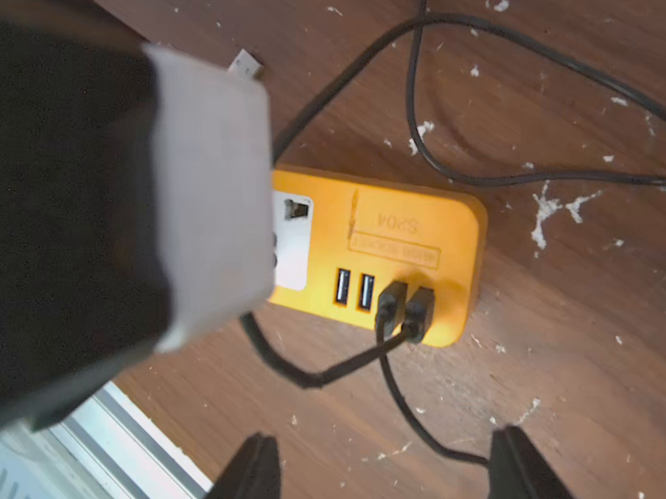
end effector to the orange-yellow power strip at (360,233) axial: 7.8 cm
